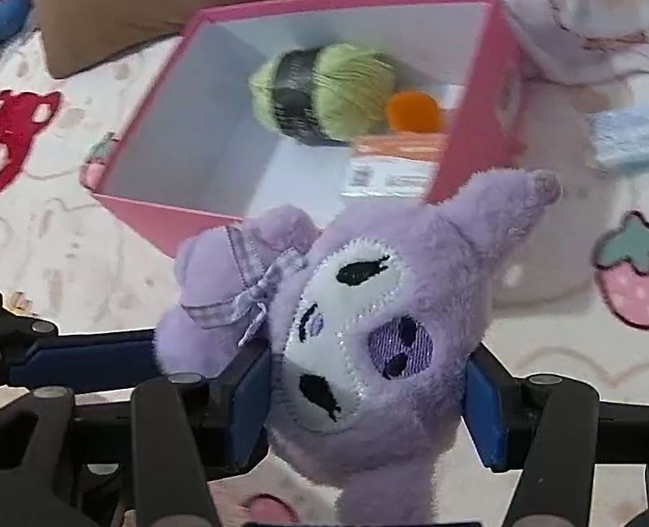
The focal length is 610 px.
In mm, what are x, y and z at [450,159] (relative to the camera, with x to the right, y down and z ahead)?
(72, -59, 342)

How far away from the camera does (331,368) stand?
0.133m

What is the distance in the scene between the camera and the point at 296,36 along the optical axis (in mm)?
510

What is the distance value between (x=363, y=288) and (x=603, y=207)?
1.015ft

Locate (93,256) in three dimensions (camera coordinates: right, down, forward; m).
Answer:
(-0.239, -0.005, 0.603)

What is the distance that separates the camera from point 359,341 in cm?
13.3

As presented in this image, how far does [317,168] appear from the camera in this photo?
1.702 feet

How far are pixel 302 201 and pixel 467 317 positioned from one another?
386 mm

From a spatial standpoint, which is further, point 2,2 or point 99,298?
point 2,2

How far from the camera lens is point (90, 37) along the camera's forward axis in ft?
2.470

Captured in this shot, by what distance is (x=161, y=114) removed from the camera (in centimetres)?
51.5

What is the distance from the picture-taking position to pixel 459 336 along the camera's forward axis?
0.131 metres

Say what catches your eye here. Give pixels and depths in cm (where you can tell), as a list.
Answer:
- pink box (320, 213)
- purple plush (356, 346): 13.2 cm

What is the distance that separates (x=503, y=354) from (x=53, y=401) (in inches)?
12.81

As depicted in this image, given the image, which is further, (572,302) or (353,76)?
(353,76)

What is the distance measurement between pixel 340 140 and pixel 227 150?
0.136 meters

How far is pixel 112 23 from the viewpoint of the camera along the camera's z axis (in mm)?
726

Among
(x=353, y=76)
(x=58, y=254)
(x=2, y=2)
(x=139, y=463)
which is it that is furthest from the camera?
(x=2, y=2)
